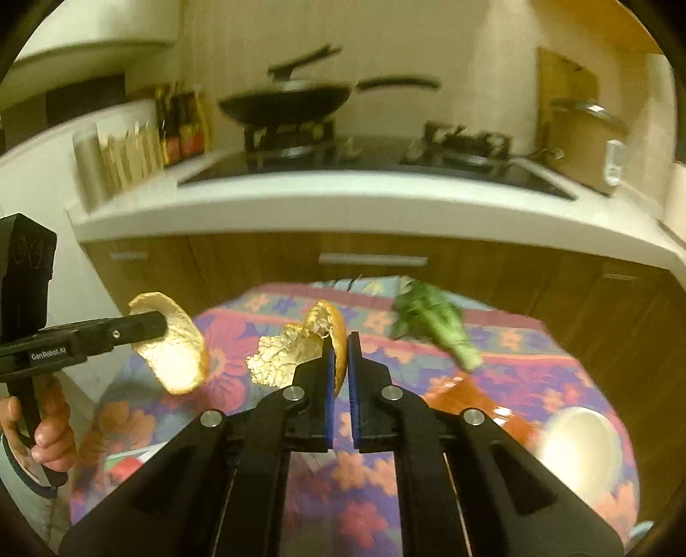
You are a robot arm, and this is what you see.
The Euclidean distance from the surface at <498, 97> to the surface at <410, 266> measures 75 cm.
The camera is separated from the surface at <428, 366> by 23 cm.
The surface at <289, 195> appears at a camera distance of 30 cm.
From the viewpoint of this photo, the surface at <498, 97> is 59 cm away.
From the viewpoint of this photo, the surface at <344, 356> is 11 cm away.
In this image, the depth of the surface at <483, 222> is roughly 29 cm.
